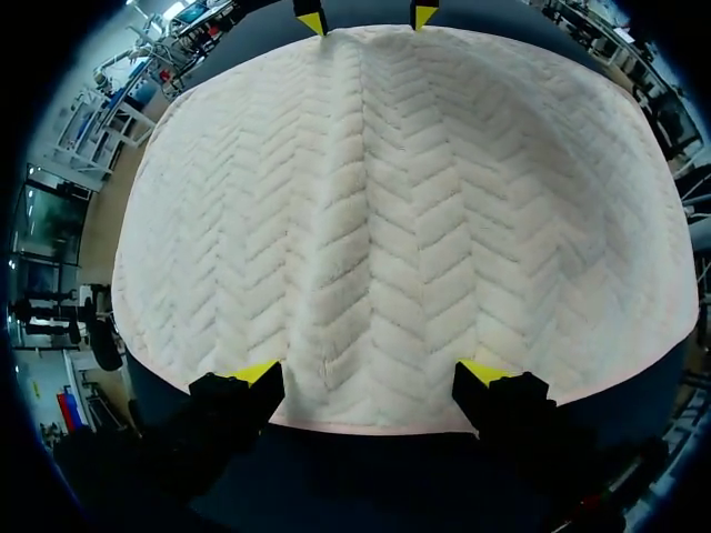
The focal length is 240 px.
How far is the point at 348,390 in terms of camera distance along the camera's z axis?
10.4 centimetres

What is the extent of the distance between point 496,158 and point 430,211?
0.055 metres

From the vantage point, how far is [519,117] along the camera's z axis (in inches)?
4.16

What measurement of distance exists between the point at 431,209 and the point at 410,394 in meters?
0.090

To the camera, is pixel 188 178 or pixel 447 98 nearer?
pixel 447 98

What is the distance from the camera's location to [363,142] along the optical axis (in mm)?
115

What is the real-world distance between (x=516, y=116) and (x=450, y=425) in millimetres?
193

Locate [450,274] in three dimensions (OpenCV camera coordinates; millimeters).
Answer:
(40, 0, 105)

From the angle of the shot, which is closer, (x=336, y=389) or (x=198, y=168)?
(x=336, y=389)

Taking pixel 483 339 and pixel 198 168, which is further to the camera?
pixel 198 168

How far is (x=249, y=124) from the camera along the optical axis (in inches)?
5.16

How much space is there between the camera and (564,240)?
0.314ft

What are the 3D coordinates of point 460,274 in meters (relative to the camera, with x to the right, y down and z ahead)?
(0.045, 0.000, 0.105)

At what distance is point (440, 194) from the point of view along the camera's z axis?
0.109 m

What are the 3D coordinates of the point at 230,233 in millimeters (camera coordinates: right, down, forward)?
(-80, -25, 122)

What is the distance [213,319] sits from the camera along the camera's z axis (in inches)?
4.63

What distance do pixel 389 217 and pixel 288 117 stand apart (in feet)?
0.336

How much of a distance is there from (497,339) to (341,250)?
0.287 ft

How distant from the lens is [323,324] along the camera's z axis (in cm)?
10.8

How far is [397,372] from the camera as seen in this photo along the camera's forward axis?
0.336 feet

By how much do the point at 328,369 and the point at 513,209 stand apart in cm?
12.5
